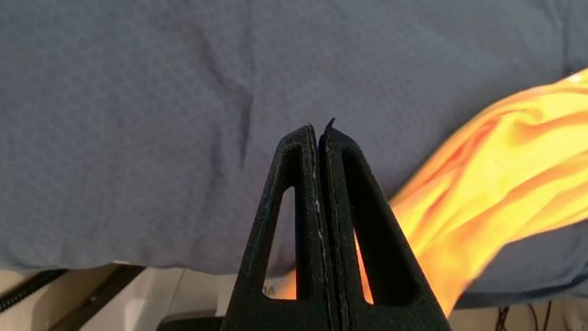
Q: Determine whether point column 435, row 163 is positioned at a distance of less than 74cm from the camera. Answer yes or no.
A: Yes.
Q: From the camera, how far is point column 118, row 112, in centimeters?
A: 26cm.
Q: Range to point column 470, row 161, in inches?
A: 15in.
